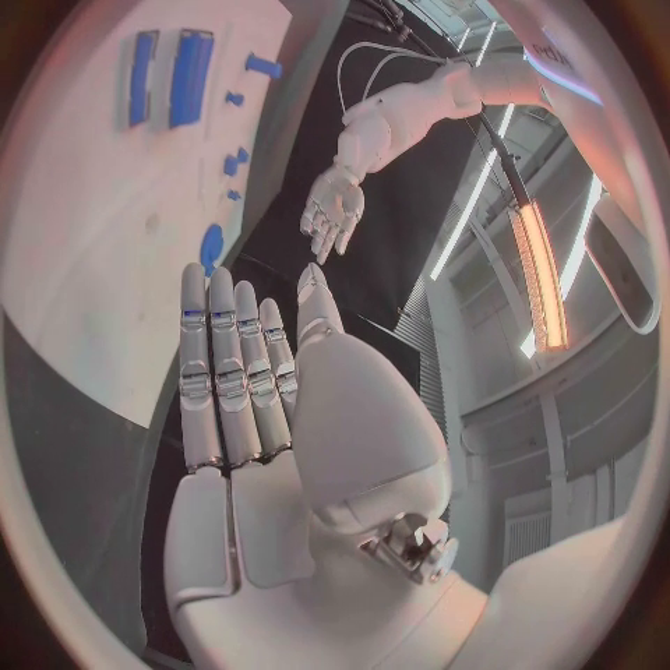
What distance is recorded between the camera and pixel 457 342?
2.062m

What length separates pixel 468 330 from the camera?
230.6 cm

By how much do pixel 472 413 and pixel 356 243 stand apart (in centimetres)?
195.3

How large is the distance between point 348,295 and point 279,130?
0.902 metres

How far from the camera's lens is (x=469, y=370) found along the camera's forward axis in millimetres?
2013

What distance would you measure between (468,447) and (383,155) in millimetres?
2208

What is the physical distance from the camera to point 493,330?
6.278ft

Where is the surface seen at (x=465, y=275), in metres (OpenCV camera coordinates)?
(2.155, -0.733, 2.440)

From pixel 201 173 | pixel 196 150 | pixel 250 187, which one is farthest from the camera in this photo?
pixel 250 187

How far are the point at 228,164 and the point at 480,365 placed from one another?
2872mm

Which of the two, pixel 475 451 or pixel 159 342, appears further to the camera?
pixel 475 451

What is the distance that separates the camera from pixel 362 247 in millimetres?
1036

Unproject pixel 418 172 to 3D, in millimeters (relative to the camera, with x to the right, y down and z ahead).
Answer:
(477, -687, 793)

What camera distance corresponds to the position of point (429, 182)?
0.820 meters

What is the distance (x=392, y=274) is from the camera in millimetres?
1149

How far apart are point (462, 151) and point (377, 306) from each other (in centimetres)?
97.1

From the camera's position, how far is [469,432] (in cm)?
161.5

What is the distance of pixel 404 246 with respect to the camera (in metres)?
1.046

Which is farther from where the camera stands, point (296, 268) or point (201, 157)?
point (296, 268)

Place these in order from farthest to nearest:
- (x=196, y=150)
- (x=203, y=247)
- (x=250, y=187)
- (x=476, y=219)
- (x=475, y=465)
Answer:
1. (x=476, y=219)
2. (x=475, y=465)
3. (x=250, y=187)
4. (x=203, y=247)
5. (x=196, y=150)

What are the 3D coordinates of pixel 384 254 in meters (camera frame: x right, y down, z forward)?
(0.340, -0.383, 1.068)

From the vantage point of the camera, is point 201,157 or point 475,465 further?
point 475,465

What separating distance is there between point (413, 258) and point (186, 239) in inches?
47.07
